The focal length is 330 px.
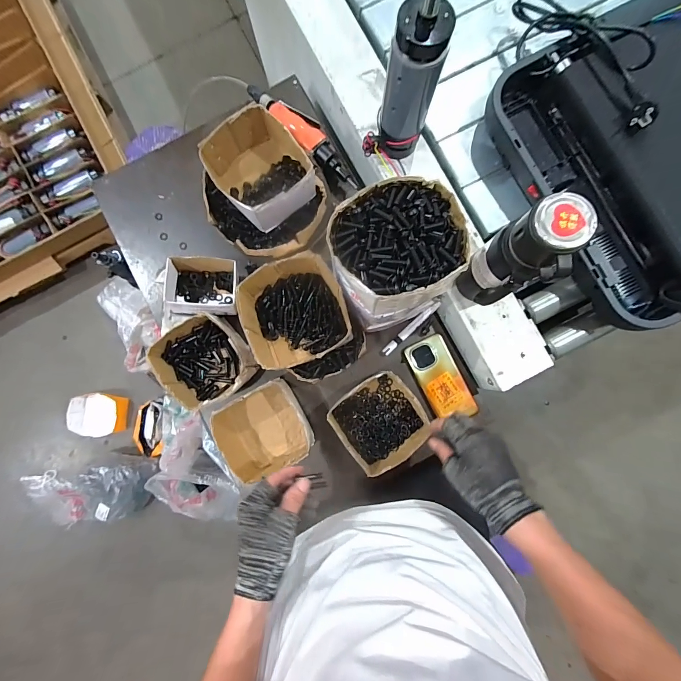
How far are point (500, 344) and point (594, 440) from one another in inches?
42.27

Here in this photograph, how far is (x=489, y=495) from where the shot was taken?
1.232 ft

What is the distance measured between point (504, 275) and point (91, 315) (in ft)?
5.027

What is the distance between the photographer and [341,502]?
0.610m

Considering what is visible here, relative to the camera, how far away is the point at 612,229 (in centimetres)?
55.7

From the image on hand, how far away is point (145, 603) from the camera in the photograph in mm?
1333

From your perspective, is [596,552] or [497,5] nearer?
[497,5]

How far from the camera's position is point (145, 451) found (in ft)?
4.028

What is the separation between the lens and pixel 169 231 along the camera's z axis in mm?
674

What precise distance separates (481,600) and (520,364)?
35.1 centimetres

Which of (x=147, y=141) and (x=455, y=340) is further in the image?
(x=147, y=141)

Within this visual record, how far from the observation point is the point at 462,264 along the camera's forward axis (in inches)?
15.27

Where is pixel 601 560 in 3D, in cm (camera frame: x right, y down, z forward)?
(94.9, 79.7, 119.2)

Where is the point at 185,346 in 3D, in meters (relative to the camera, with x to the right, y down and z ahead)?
(-0.292, 0.010, 0.617)

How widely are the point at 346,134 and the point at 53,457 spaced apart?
1528mm

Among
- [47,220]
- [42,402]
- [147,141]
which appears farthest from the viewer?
[42,402]

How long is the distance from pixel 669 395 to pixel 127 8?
2.713 m

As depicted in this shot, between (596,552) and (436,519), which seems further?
(596,552)

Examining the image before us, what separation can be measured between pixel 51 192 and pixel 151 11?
2.997 feet

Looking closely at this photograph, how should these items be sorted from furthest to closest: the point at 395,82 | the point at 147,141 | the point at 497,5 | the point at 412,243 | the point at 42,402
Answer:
1. the point at 42,402
2. the point at 147,141
3. the point at 497,5
4. the point at 395,82
5. the point at 412,243

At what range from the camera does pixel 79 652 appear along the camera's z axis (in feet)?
4.061

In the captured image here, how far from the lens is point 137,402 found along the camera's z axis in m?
1.289

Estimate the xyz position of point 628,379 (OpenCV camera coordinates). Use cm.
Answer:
(110.4, 15.0, 125.8)
